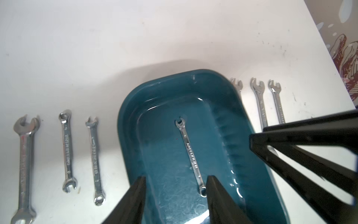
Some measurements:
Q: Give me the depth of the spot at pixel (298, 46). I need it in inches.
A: It's roughly 13.8 inches from the lens.
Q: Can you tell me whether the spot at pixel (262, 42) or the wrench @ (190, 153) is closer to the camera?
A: Looks like the wrench @ (190, 153).
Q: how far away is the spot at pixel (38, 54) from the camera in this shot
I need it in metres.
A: The camera is 0.187 metres from the spot at pixel (38, 54).
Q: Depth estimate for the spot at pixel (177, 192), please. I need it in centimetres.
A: It's roughly 18.5 centimetres from the lens.
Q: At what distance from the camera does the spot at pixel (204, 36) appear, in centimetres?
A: 27.3 centimetres or so.
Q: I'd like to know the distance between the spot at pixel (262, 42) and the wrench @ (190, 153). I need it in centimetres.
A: My estimate is 31.6 centimetres.
